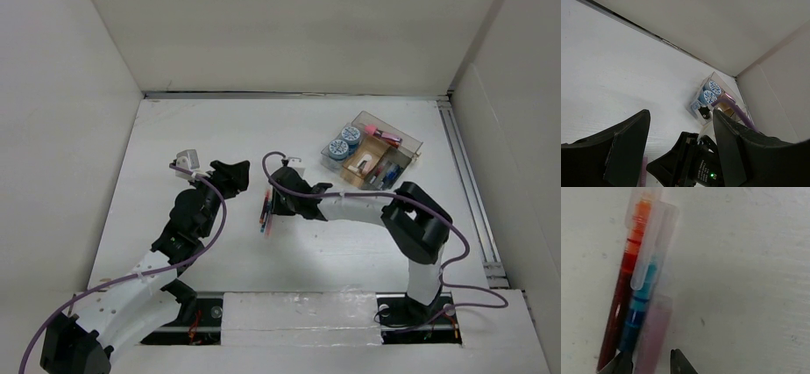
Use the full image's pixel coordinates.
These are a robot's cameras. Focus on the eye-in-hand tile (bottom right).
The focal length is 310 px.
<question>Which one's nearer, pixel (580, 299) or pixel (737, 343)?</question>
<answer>Pixel (737, 343).</answer>
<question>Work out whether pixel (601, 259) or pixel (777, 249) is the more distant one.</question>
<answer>Pixel (601, 259).</answer>
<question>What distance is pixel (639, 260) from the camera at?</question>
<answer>Roughly 6.2 in.</answer>
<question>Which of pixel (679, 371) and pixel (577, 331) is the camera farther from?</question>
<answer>Pixel (577, 331).</answer>
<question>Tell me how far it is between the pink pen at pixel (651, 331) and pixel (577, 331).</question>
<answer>Roughly 2.0 in.</answer>
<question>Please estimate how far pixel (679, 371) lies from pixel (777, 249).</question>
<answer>Roughly 2.9 in.</answer>
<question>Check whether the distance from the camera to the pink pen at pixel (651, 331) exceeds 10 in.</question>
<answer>Nope.</answer>
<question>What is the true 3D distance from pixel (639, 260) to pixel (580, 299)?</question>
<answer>Roughly 1.9 in.</answer>
